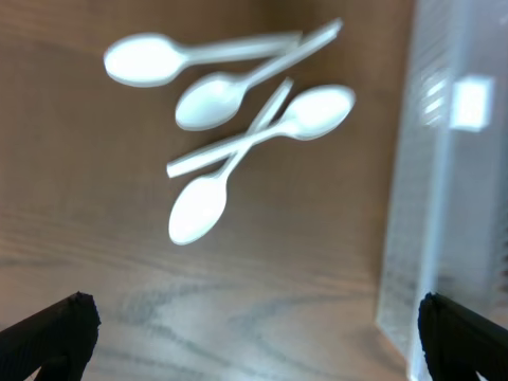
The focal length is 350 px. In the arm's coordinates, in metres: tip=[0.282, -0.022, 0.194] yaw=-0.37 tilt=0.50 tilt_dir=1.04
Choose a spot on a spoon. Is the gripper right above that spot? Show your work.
Spoon: pixel (211, 101)
Spot straight below the gripper: (231, 237)
Error right in the picture: about -0.019 m
Error up in the picture: about 0.116 m
Picture right, in the arm's axes = (cos(yaw), sin(yaw)) = (cos(-0.37), sin(-0.37)) = (0.932, -0.362)
Picture up, in the arm's axes = (-sin(yaw), cos(yaw)) = (0.362, 0.932)
Move = error right * picture right + error up * picture up = -0.019 * (0.932, -0.362) + 0.116 * (0.362, 0.932) = (0.024, 0.115) m
New position = tip + move = (0.282, -0.022) + (0.024, 0.115) = (0.306, 0.093) m
Distance to move = sqrt(0.024^2 + 0.115^2) = 0.117 m
Lined up (within 0.02 m)? 0.117 >= 0.02, so no
